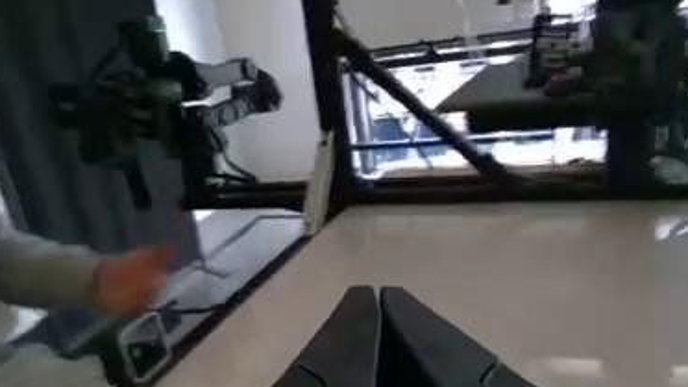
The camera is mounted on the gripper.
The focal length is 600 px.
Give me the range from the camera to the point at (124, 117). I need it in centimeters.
71.4 centimeters

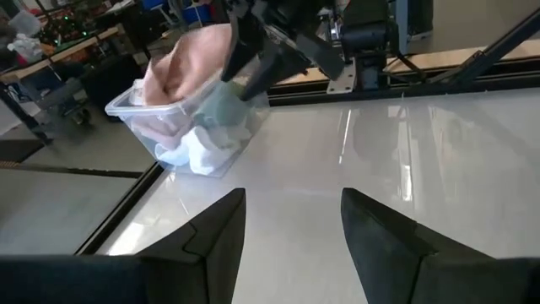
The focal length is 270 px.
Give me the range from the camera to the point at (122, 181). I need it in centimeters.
205.5 centimeters

